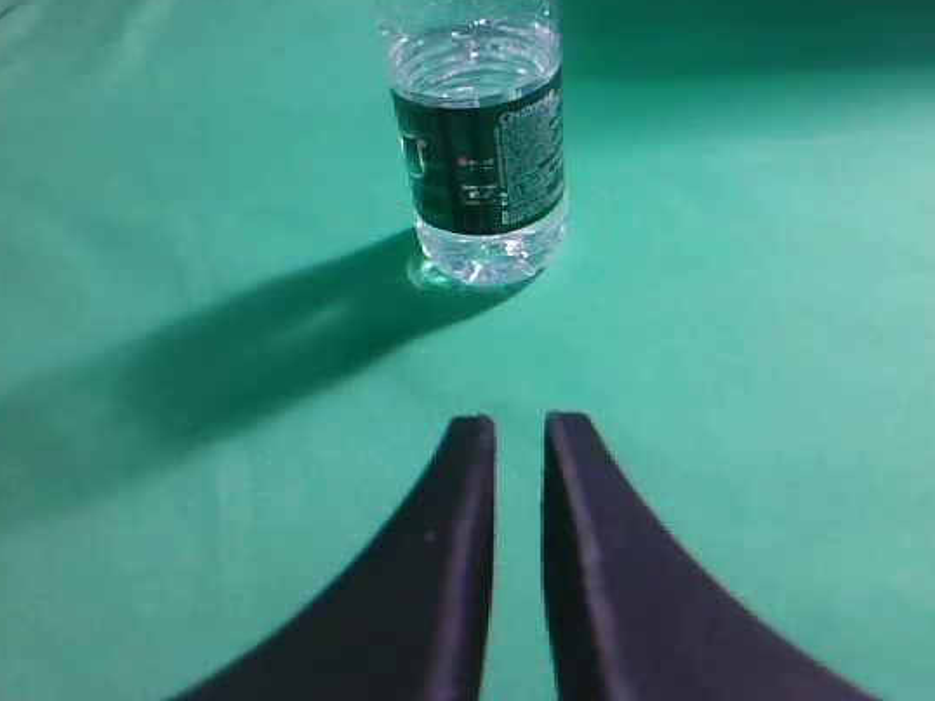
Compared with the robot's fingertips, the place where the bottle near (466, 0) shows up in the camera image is higher.
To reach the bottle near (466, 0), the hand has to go left.
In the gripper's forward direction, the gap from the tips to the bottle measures 7 inches.
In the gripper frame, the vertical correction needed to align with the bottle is 2 inches up.
